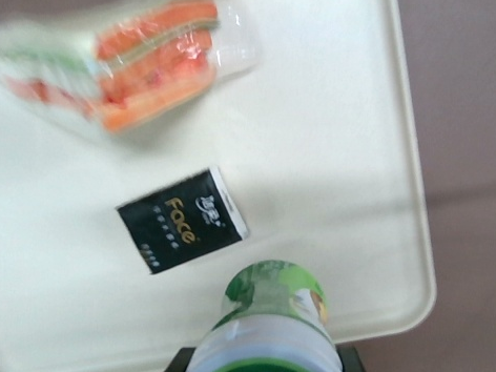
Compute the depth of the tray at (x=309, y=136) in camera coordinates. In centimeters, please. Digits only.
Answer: 28.4
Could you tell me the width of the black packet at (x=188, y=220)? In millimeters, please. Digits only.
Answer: 52
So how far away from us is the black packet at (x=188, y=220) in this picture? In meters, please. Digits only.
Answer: 0.274
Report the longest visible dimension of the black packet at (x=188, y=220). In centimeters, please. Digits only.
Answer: 7.4
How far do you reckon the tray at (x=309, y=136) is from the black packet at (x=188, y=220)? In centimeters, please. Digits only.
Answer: 10.2
